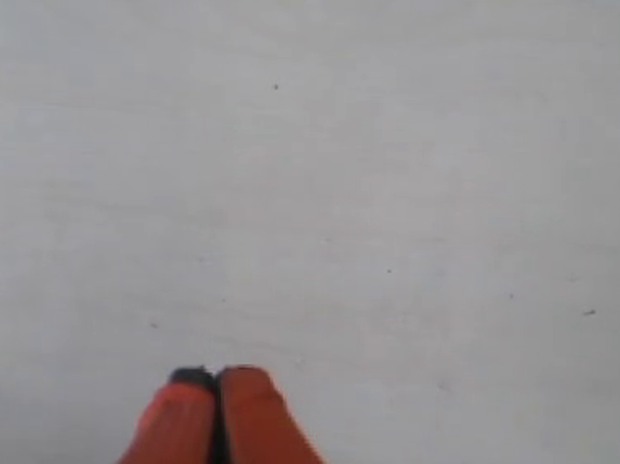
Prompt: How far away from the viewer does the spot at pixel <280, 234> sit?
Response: 23.1 cm

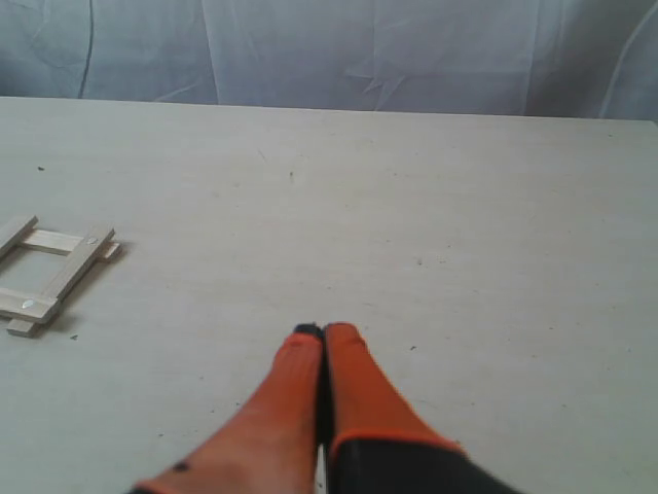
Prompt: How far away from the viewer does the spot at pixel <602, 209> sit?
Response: 47.1 cm

